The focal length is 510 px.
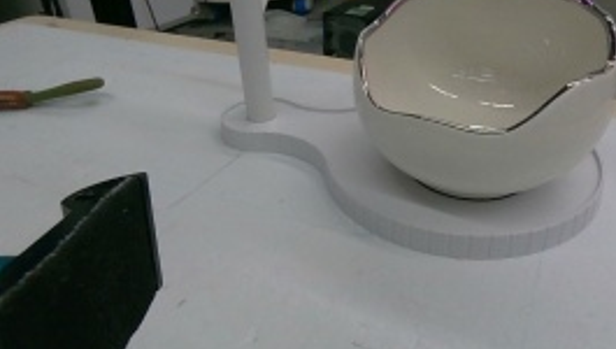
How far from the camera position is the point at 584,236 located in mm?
258

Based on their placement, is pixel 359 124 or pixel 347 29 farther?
pixel 347 29

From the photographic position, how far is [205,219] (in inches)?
11.56

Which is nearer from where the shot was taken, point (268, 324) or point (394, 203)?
point (268, 324)

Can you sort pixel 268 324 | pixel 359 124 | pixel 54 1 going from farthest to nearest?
pixel 54 1
pixel 359 124
pixel 268 324

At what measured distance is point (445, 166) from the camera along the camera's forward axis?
0.24m

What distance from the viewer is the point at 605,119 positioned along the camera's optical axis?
0.23 metres

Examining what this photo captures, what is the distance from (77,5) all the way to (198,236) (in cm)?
155.2

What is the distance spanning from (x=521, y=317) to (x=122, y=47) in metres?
0.50

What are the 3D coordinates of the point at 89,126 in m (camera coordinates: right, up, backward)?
(-0.169, 0.037, -0.404)

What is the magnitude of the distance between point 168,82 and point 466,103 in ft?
0.92

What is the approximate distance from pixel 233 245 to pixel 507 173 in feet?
0.48

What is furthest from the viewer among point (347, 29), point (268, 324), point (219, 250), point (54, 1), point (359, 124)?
point (347, 29)

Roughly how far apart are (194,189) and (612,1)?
214.9 centimetres

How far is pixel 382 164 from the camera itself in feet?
1.00

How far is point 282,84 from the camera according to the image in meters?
0.45

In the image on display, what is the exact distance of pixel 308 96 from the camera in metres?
0.42

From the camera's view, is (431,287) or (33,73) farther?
(33,73)

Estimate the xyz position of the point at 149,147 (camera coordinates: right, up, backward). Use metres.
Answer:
(-0.112, 0.019, -0.369)

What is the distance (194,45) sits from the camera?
596 millimetres

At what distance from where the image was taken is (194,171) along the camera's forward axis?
33.9 cm

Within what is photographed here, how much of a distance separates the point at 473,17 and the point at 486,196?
0.364ft

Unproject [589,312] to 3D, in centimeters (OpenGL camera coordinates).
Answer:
(12.5, -6.2, -21.7)
